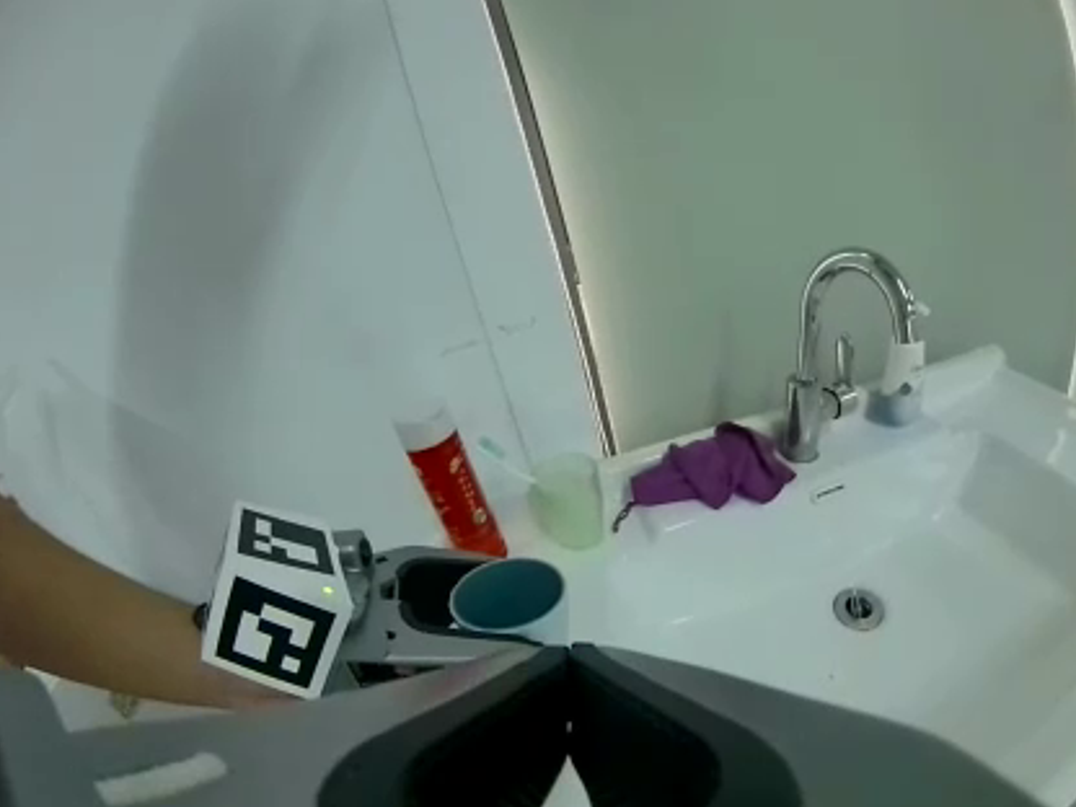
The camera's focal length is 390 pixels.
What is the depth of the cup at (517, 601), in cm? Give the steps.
Actual size: about 7.9 cm
Edges: (451, 601), (565, 601)
Size in the image = 565 - 451 = 114 px
Depth = focal length * actual size / size in the image = 390 * 7.9 / 114 = 27.0 cm
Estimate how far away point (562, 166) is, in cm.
45.7
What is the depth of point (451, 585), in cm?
28.5
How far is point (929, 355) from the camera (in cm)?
58.1
